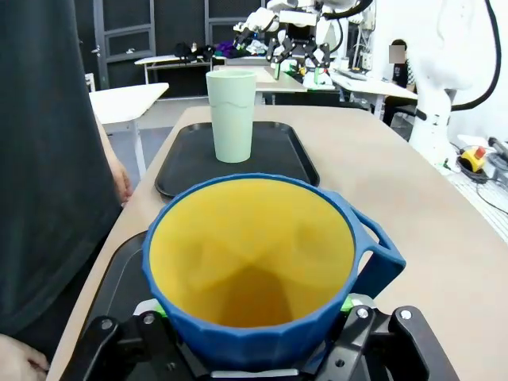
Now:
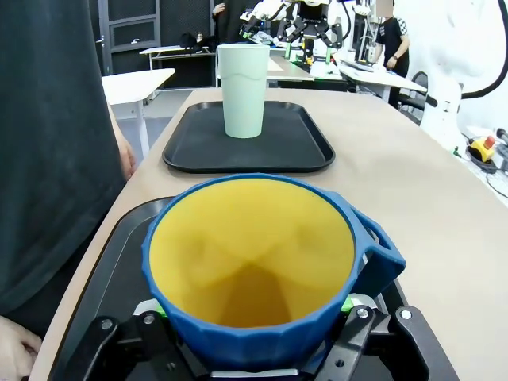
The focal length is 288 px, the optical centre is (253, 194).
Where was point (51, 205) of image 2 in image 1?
[51, 234]
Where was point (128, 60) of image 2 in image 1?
[123, 70]
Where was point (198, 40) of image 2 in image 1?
[193, 50]
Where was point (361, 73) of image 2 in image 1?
[354, 82]
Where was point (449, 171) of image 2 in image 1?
[434, 189]
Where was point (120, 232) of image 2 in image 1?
[116, 260]
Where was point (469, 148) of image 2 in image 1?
[459, 158]
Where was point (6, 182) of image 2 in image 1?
[10, 216]
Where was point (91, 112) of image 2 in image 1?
[86, 144]
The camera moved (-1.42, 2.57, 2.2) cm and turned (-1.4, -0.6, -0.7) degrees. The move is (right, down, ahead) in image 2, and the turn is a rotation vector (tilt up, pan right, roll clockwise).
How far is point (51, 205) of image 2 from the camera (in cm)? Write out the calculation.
Match in image 1: (51, 234)
Lens distortion: too large to triangulate
Depth ≈ 25.9 cm
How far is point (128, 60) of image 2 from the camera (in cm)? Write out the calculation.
Match in image 1: (123, 70)
Lens distortion: too large to triangulate
Depth ≈ 411.8 cm
